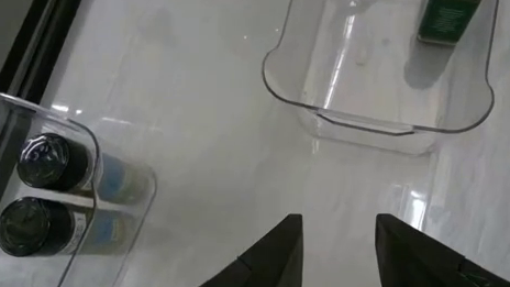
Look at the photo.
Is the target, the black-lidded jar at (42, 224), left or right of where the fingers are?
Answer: Left.
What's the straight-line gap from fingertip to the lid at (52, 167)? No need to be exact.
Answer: 10 in.
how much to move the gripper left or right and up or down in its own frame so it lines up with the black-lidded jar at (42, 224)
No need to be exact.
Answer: 8 in left, 3 in down.
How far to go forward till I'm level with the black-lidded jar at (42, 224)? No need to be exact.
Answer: 5 in.
